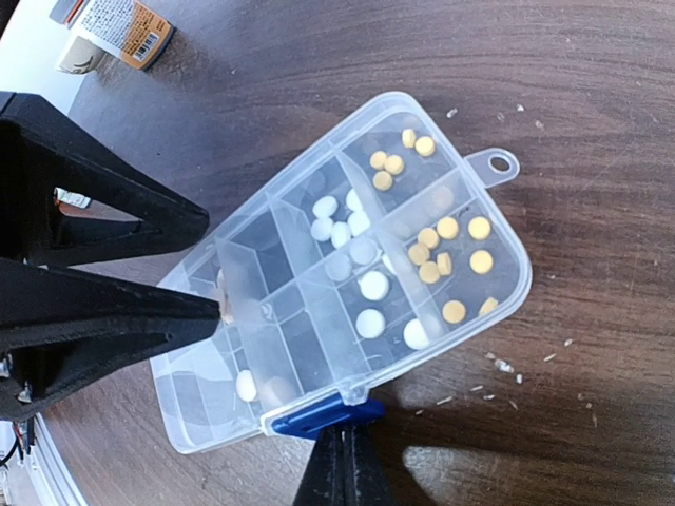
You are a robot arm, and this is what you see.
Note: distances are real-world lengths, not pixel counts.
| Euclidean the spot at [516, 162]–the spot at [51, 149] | 12.8 cm |
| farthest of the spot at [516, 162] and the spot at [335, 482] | the spot at [516, 162] |
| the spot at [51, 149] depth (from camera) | 7.3 cm |
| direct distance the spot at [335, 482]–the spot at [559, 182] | 9.1 cm |
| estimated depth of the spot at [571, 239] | 7.7 cm |
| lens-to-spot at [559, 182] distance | 8.2 cm |
